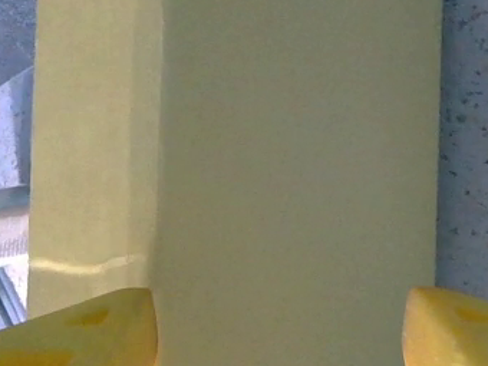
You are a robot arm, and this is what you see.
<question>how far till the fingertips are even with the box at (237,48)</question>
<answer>0.045 meters</answer>
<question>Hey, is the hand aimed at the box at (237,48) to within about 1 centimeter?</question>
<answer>no</answer>
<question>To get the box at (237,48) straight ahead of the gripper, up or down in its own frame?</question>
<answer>up</answer>
